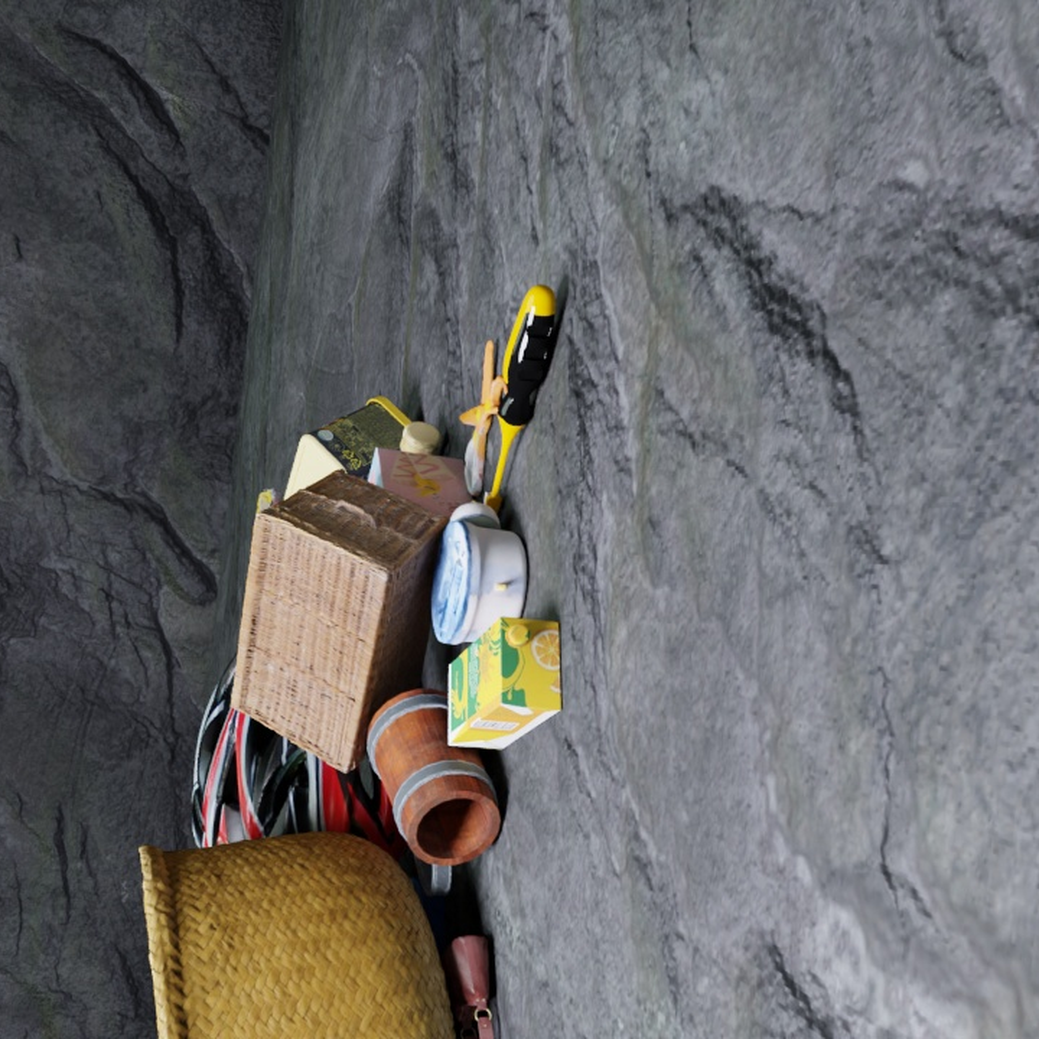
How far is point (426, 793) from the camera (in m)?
0.918
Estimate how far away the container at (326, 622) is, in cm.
101.4
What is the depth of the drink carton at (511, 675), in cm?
88.4
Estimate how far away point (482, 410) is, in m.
1.049
